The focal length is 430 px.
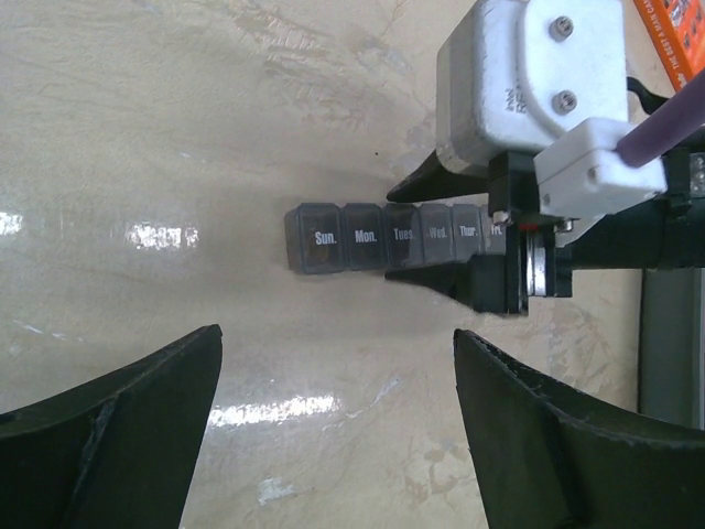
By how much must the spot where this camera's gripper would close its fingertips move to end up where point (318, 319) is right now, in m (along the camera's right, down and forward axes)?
(-0.016, 0.006, 0.109)

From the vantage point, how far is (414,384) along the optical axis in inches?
11.54

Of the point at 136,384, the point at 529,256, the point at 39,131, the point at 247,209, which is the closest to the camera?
the point at 136,384

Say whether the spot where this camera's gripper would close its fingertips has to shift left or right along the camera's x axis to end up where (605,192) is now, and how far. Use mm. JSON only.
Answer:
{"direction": "right", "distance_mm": 71}

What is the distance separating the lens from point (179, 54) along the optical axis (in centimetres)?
22.3

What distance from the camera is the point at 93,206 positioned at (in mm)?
198

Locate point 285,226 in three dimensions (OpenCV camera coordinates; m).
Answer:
(-0.042, -0.024, 0.246)

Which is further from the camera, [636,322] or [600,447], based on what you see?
[636,322]

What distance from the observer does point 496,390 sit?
103 mm

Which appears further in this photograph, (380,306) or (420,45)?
(420,45)

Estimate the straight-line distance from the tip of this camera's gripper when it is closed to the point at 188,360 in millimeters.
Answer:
49

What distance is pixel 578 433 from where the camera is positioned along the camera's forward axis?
6.7 cm

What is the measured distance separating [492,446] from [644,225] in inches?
4.55

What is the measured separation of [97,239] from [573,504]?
0.210 m

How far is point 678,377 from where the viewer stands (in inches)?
16.28

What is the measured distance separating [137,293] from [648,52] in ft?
2.013

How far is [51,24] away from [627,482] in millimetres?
263

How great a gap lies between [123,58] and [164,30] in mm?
27

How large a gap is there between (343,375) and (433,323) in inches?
3.12

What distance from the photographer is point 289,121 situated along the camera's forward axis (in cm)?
25.4

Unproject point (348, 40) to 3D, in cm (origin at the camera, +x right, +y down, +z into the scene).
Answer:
(-0.7, -15.0, 28.0)

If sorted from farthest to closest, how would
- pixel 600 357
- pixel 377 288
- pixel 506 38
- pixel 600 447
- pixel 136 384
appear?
pixel 600 357 > pixel 377 288 > pixel 506 38 > pixel 136 384 > pixel 600 447

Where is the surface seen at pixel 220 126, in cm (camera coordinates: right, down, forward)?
(-7.5, -7.7, 23.2)

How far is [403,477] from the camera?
11.18 inches

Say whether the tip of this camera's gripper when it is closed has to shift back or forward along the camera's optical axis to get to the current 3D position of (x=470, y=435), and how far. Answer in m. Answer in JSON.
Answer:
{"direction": "back", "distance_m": 0.024}

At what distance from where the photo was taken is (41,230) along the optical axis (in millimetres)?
187

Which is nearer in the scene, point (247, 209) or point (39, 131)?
point (39, 131)
